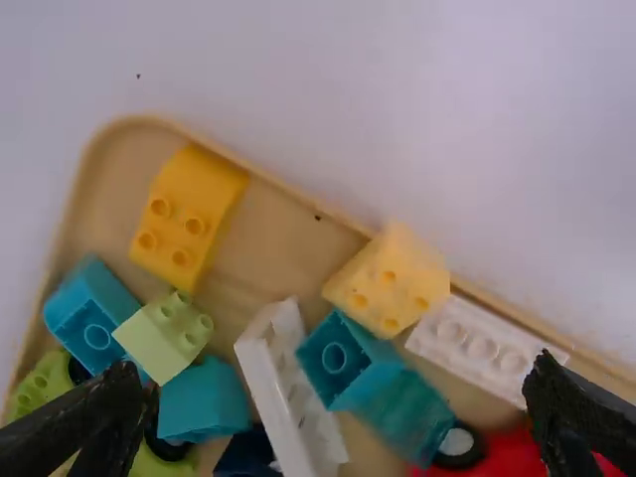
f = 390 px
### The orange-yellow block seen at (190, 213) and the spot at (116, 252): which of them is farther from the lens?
the spot at (116, 252)

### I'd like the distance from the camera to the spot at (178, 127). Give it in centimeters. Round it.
approximately 17 cm

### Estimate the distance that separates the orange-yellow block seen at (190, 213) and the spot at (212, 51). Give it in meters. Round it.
approximately 0.07 m

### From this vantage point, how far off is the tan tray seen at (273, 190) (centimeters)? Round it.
approximately 17 cm

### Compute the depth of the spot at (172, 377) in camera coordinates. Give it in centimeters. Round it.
approximately 17 cm

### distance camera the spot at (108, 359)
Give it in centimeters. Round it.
approximately 18 cm

